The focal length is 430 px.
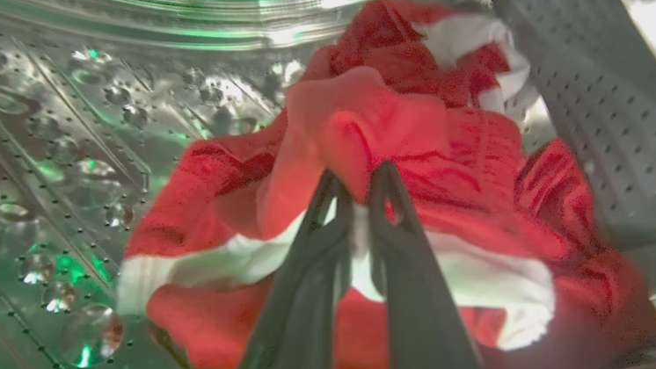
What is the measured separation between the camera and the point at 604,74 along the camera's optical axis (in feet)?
0.705

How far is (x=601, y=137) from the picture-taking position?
0.213 m

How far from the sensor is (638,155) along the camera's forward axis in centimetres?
19.7

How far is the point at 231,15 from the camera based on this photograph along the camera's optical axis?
31.9 cm

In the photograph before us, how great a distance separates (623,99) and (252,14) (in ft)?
0.837

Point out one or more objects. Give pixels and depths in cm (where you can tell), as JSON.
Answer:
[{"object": "clothes", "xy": [443, 138]}, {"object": "grey ribbed paddle", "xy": [601, 103], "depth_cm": 21.5}]

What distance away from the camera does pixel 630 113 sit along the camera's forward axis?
0.661 feet

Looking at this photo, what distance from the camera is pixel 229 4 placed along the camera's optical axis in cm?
31.9

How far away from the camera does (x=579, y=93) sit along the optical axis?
225 mm

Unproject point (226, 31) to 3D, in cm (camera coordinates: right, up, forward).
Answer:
(-7.5, 11.3, 31.6)

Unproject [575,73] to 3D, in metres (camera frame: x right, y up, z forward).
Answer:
(0.140, 0.063, 0.228)

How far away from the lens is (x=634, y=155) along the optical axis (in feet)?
0.650
